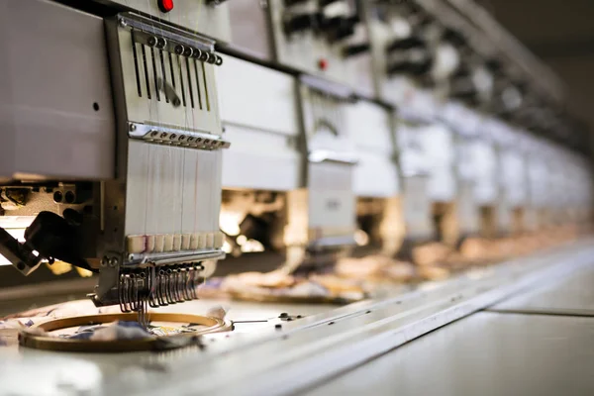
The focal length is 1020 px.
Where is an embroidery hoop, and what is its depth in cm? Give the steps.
Position in the image: (122, 344)
Edges: (19, 338), (231, 328)
Span in pixels = √((231 - 19)² + (338 - 328)²) = 212 px
Real span ≈ 19.5 cm
Depth = focal length × real span / span in pixels = 1020 × 19.5 / 212 = 93.8 cm
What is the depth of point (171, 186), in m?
1.037
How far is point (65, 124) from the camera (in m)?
0.942
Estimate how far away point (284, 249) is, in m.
1.401
